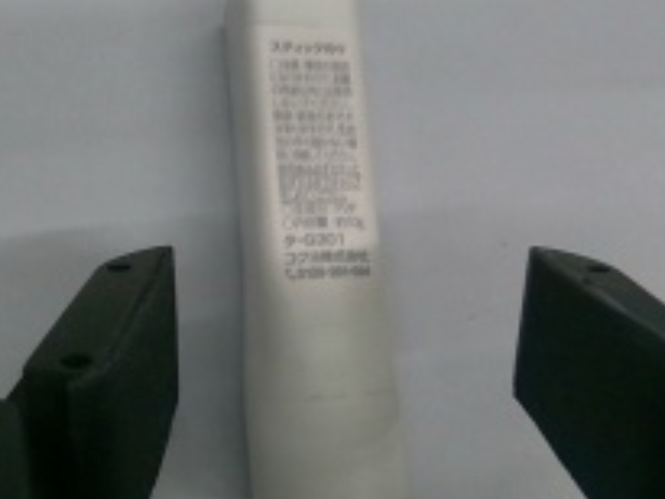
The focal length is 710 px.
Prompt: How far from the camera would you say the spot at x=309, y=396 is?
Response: approx. 10.7 centimeters

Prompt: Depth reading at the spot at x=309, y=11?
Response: approx. 11.7 centimeters

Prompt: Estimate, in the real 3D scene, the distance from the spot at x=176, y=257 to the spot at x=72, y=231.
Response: approx. 1.8 centimeters

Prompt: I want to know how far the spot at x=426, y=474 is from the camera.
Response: approx. 13.0 centimeters

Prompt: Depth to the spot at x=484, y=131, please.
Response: approx. 14.7 centimeters

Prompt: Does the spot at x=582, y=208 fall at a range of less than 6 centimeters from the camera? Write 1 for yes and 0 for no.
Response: 0

